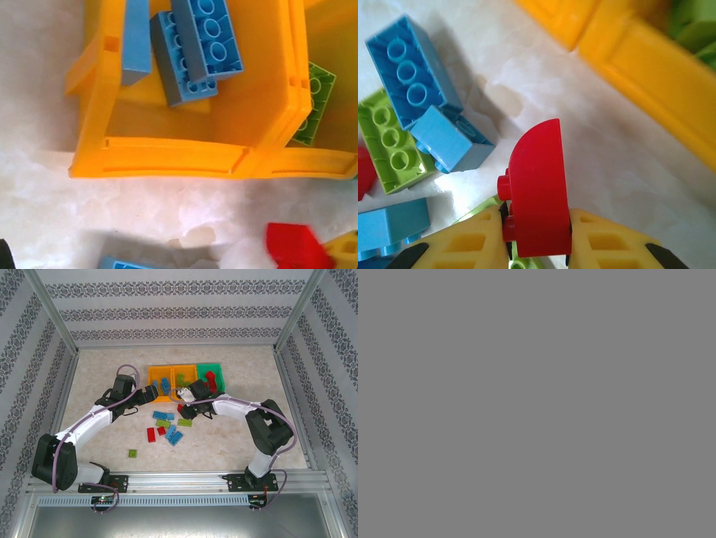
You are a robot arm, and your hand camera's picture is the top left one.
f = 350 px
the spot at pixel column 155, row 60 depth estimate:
0.251 m
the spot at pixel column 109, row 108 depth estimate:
0.162 m
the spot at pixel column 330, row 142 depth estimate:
0.314 m
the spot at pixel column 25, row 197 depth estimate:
0.197 m
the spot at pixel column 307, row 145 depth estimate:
0.287 m
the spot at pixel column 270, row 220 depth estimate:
0.288 m
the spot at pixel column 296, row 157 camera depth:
0.254 m
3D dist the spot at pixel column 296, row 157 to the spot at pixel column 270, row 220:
0.064 m
